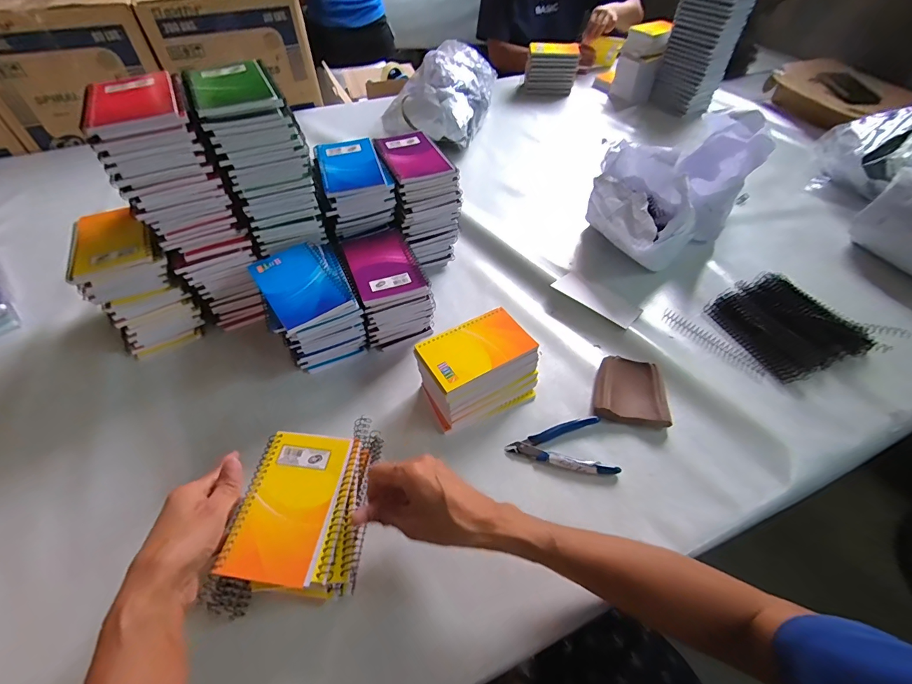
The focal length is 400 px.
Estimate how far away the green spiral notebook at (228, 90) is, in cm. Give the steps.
Edge pixels: (191, 99), (275, 85)
Physical size ≈ 9.6 cm
Apparent size = √((275 - 191)² + (99 - 85)²) = 85 px
Distance from the camera = focal length × physical size / apparent size = 400 × 9.6 / 85 = 45.2 cm
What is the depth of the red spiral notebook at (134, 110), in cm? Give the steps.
Edge pixels: (80, 124), (183, 104)
Physical size ≈ 11.2 cm
Apparent size = √((183 - 80)² + (124 - 104)²) = 105 px
Distance from the camera = focal length × physical size / apparent size = 400 × 11.2 / 105 = 42.7 cm
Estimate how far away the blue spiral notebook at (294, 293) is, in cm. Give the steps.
Edge pixels: (267, 303), (340, 266)
Physical size ≈ 9.9 cm
Apparent size = √((340 - 267)² + (303 - 266)²) = 82 px
Distance from the camera = focal length × physical size / apparent size = 400 × 9.9 / 82 = 48.3 cm
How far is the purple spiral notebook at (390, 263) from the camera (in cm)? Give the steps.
Edge pixels: (351, 278), (416, 260)
Physical size ≈ 9.0 cm
Apparent size = √((416 - 351)² + (278 - 260)²) = 67 px
Distance from the camera = focal length × physical size / apparent size = 400 × 9.0 / 67 = 53.7 cm
